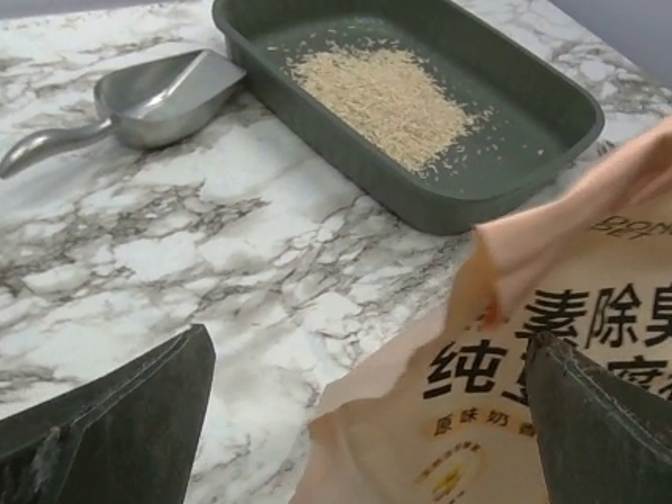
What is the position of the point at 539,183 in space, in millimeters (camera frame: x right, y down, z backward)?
(172, -57, -505)

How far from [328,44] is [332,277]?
327 millimetres

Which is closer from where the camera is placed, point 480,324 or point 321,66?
point 480,324

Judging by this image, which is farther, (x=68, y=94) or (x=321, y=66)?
(x=321, y=66)

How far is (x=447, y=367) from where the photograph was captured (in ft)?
0.569

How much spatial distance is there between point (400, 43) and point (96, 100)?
0.352 meters

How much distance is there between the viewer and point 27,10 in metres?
0.651

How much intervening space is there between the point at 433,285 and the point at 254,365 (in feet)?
0.504

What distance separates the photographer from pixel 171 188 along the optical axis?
512mm

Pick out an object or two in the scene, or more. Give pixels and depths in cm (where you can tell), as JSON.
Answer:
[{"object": "bag", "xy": [475, 467]}, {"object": "box", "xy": [523, 97], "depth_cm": 63.5}, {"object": "litter", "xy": [381, 97], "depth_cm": 59.8}]

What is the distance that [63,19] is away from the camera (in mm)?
652

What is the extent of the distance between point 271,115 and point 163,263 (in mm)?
204

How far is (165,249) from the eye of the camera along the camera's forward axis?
1.536 ft

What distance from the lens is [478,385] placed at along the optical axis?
17.9cm

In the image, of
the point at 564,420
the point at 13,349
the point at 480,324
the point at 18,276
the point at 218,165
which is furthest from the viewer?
the point at 218,165

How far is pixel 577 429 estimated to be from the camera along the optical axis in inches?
4.21

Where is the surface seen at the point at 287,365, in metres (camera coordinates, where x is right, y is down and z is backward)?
(-0.032, 0.076, -0.414)

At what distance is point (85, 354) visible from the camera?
0.403 m
